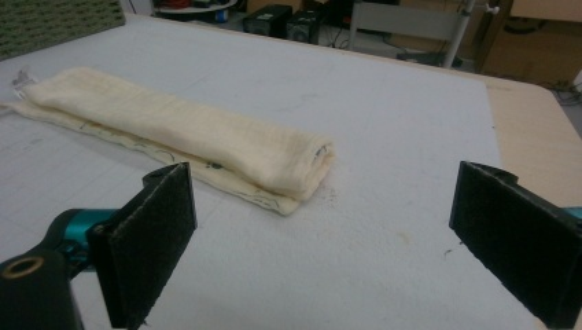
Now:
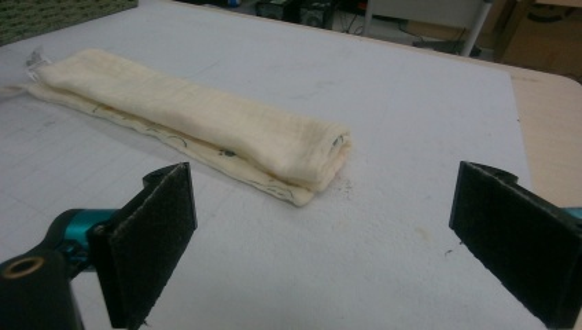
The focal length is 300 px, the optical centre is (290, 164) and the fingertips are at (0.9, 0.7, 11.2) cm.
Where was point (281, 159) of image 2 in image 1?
[266, 170]
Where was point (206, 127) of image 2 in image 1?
[193, 140]
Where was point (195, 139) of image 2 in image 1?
[182, 153]
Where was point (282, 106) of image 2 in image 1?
[267, 119]
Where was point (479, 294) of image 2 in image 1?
[459, 295]
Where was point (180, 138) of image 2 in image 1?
[168, 152]
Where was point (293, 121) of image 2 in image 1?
[278, 133]
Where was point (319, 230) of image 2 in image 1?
[304, 238]
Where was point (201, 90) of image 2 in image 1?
[188, 105]
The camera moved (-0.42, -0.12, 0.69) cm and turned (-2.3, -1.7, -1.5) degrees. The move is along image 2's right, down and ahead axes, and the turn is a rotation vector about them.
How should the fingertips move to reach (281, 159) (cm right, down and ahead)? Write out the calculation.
Same point in image 1: (266, 170)
Lens distortion: small
Without the rotation = (266, 170) rotated by (2.3, 1.7, 1.5) degrees = (275, 157)
Parallax in x = 275 - 281 = -6 px, too small to triangulate
Estimated depth: about 20.5 cm
Right of the camera = (x - centre x) * depth / focal length = (281 - 290) * 20.5 / 300 = -0.6 cm
Down from the camera = (y - centre y) * depth / focal length = (159 - 164) * 20.5 / 300 = -0.3 cm
Offset = (right, down, depth) - fingertips = (-0.6, -0.3, 20.5) - (0.9, 0.7, 11.2) = (-1.5, -1.0, 9.3) cm
Between the fingers? no
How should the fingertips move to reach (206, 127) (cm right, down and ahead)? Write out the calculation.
Same point in image 1: (193, 140)
Lens distortion: small
Without the rotation = (193, 140) rotated by (2.3, 1.7, 1.5) degrees = (203, 126)
Parallax in x = 203 - 206 = -3 px, too small to triangulate
Estimated depth: about 22.0 cm
Right of the camera = (x - centre x) * depth / focal length = (206 - 290) * 22.0 / 300 = -6.2 cm
Down from the camera = (y - centre y) * depth / focal length = (127 - 164) * 22.0 / 300 = -2.7 cm
Offset = (right, down, depth) - fingertips = (-6.2, -2.7, 22.0) - (0.9, 0.7, 11.2) = (-7.1, -3.4, 10.8) cm
Between the fingers? no
